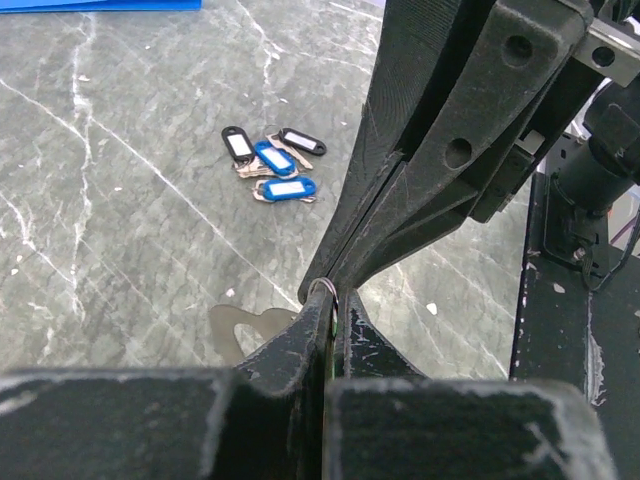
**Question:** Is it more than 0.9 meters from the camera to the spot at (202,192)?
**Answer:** no

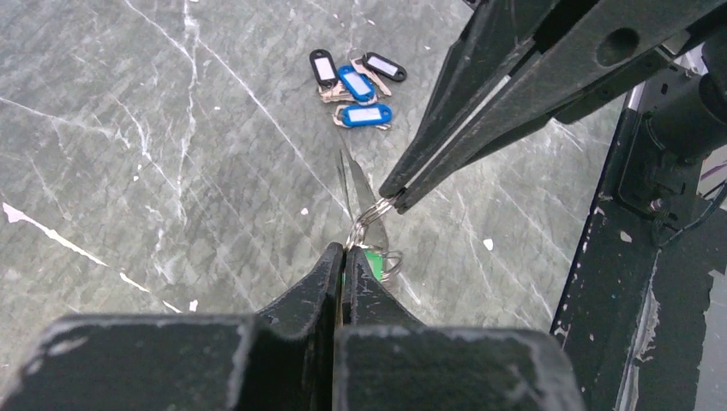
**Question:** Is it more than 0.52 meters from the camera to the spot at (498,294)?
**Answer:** no

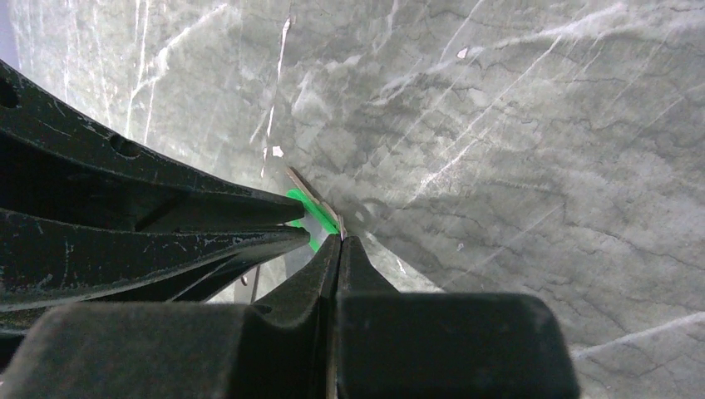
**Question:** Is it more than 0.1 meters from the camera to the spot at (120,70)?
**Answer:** yes

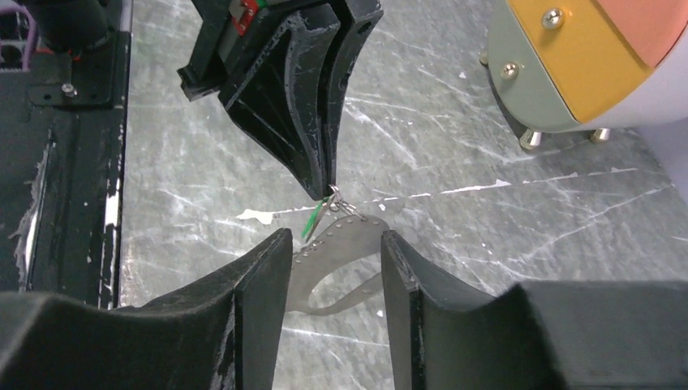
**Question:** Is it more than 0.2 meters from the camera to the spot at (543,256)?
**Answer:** yes

